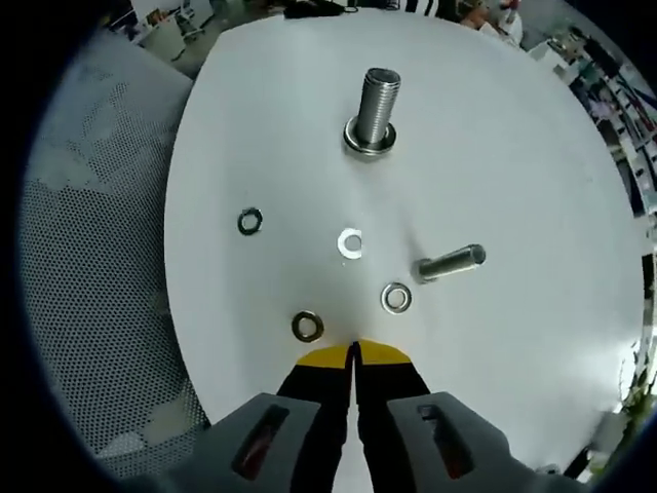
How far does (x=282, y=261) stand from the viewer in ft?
0.44

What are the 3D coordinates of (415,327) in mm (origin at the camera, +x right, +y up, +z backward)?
(45, -51, -128)

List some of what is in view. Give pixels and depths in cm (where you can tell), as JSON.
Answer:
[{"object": "white mesh chair", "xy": [92, 267]}, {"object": "upright threaded stud", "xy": [375, 98], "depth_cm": 9.8}, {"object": "loose bolt", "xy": [450, 264], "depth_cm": 9.5}, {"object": "white table", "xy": [513, 154], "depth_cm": 16.9}, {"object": "dark washer", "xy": [306, 327], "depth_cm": 12.5}, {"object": "outlying washer", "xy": [249, 220], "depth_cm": 13.8}]

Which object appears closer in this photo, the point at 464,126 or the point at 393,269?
the point at 393,269

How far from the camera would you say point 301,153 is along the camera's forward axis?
0.494ft

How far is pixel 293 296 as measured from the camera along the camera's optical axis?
5.07 inches

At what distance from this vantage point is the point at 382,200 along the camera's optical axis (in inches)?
5.72

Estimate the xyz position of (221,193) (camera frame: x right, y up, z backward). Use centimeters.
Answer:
(-9.4, 4.0, -14.1)

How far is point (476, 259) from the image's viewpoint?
0.247 feet

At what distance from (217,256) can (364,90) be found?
0.14 m

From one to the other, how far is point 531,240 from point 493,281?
69mm

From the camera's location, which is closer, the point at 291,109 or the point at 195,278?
the point at 195,278

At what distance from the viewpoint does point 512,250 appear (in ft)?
0.47

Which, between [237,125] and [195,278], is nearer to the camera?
[195,278]

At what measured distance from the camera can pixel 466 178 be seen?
0.508ft

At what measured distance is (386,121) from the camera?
0.12 metres

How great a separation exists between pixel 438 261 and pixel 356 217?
60 mm

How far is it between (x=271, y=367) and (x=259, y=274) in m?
0.06
